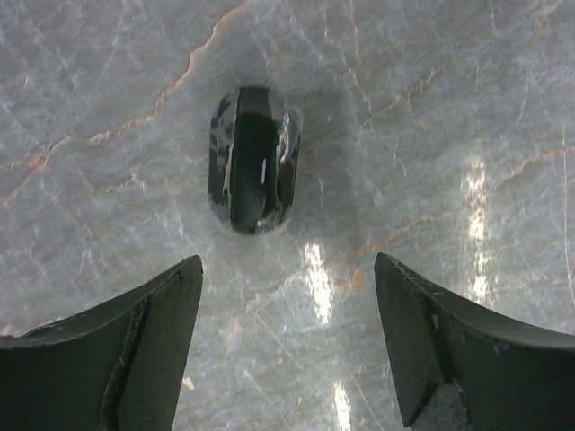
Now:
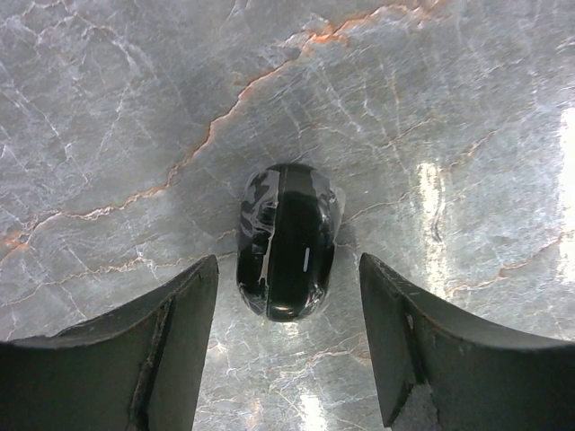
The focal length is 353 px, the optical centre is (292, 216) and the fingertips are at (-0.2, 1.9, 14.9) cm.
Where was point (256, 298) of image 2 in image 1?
[221, 207]
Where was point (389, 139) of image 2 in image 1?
[349, 66]
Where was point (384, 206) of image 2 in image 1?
[346, 132]
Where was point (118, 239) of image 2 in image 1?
[115, 161]
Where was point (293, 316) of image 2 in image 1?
[254, 226]
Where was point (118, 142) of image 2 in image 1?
[114, 72]
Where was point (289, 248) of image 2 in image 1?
[248, 159]
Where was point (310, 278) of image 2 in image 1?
[268, 190]
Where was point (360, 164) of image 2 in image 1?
[323, 91]
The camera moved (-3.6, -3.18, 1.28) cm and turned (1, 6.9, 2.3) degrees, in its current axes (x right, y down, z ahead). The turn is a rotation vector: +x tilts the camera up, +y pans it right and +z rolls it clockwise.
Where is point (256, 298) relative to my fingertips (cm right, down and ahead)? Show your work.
Match in image 1: (221, 207)
Lens distortion: small
With the camera's turn undone = (221, 207) rotated by (-1, -6.9, -2.3) degrees = (175, 217)
Disparity in x = 175 - 256 = -81 px
Pixels from centre = 175 - 292 = -117 px
Depth = (focal length * move right - pixels from centre * move ahead) / disparity = (353 * (-3.6) - (-117) * 1.28) / (-81) = (-1270.8 - (-149.76)) / (-81) = -1121.04 / (-81) = 13.8 cm
Right of the camera = (x - centre x) * depth / focal length = (256 - 292) * 13.8 / 353 = -1.4 cm
Down from the camera = (y - centre y) * depth / focal length = (298 - 216) * 13.8 / 353 = 3.2 cm
From the fingertips = (right, down, depth) - fingertips = (-1.4, 3.2, 13.8) - (-0.2, 1.9, 14.9) = (-1.2, 1.3, -1.1) cm
Between the fingers? yes
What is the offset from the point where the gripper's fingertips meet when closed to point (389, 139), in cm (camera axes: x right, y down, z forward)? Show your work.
Match in image 1: (349, 66)
Lens distortion: small
With the camera's turn undone = (349, 66) rotated by (-1, -6.9, -2.3) degrees = (300, 74)
Disparity in x = 300 - 389 = -89 px
Pixels from centre = 300 - 292 = 8 px
Depth = (focal length * move right - pixels from centre * move ahead) / disparity = (353 * (-3.6) - 8 * 1.28) / (-89) = (-1270.8 - 10.24) / (-89) = -1281.04 / (-89) = 14.4 cm
Right of the camera = (x - centre x) * depth / focal length = (389 - 292) * 14.4 / 353 = 4.0 cm
Down from the camera = (y - centre y) * depth / focal length = (139 - 216) * 14.4 / 353 = -3.1 cm
From the fingertips = (right, down, depth) - fingertips = (4.0, -3.1, 14.4) - (-0.2, 1.9, 14.9) = (4.2, -5.0, -0.5) cm
Between the fingers? no
